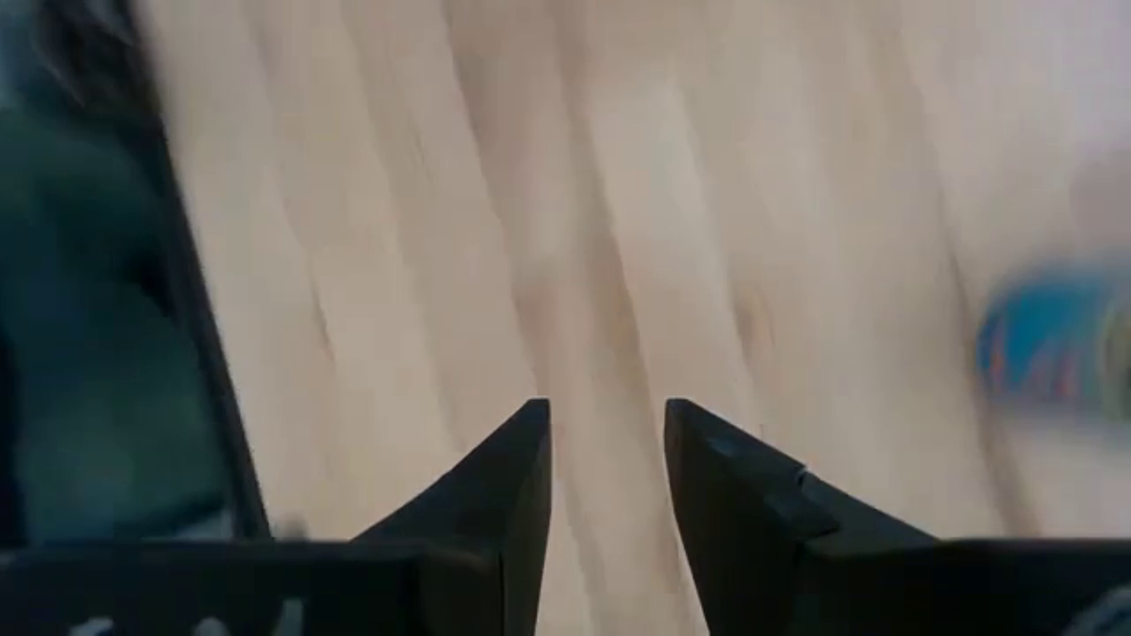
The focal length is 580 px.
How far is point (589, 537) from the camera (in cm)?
25.9
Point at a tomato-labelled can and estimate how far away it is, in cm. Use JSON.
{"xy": [1054, 336], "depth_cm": 20.2}
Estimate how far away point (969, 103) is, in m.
0.223
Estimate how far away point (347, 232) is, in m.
0.263
